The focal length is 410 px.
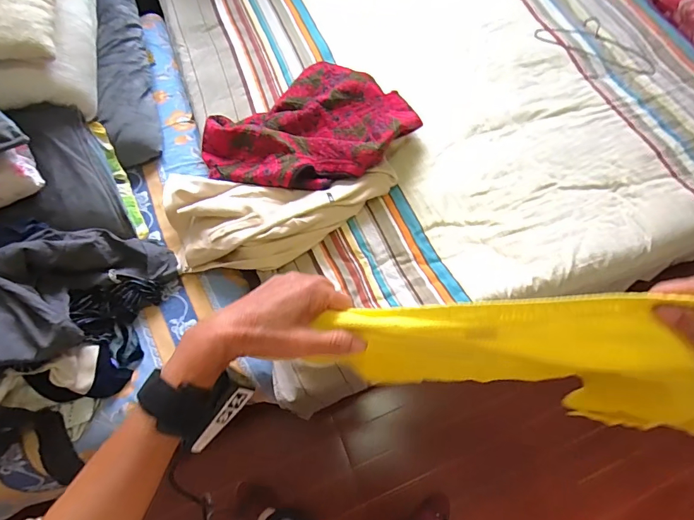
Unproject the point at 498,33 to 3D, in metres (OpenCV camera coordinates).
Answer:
(0.465, -0.696, 1.243)

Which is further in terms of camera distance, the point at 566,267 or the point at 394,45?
the point at 394,45

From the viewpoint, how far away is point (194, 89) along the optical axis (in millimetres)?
1202

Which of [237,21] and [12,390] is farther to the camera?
[237,21]

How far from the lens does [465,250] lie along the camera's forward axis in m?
1.023

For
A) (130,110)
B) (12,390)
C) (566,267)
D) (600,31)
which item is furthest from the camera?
(600,31)

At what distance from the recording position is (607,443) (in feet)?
3.821

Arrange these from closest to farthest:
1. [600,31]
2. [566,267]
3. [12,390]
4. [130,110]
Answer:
[12,390] → [566,267] → [130,110] → [600,31]

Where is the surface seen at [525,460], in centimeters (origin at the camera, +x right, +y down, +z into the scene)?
(55.5, 62.5, 125.9)

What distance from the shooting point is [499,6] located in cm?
129.8

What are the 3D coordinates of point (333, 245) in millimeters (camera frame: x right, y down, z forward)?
(-35, -36, 1039)

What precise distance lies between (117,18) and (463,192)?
1072 millimetres

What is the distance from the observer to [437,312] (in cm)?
33.7

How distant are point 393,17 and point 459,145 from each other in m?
0.565

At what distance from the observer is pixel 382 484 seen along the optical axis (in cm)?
116.8

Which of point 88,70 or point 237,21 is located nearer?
point 88,70

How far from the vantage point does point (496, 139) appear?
112.3cm

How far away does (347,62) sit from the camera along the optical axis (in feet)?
4.061

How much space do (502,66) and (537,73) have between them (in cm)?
9.9

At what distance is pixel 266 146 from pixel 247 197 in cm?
14.2

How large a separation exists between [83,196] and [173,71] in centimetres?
56.5

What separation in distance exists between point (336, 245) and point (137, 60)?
2.574ft

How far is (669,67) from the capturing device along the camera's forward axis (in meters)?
1.155
